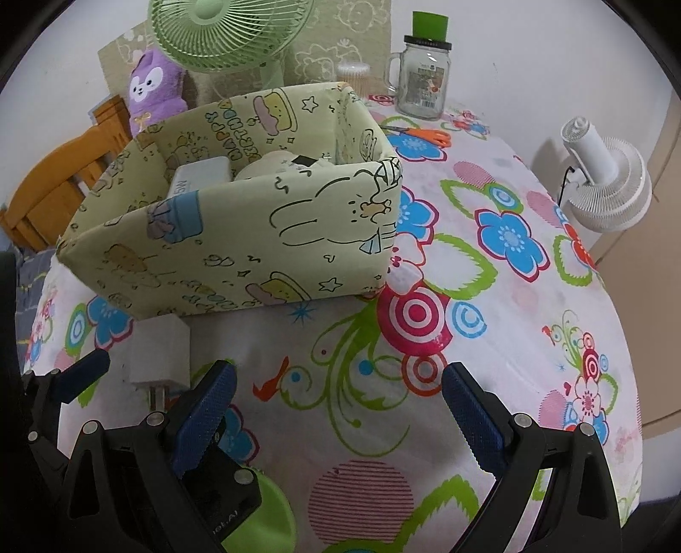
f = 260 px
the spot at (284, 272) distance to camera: 13.4 centimetres
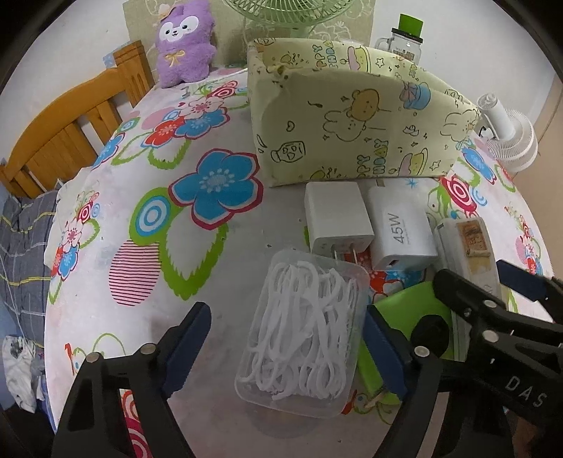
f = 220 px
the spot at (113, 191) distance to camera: 18.0 centimetres
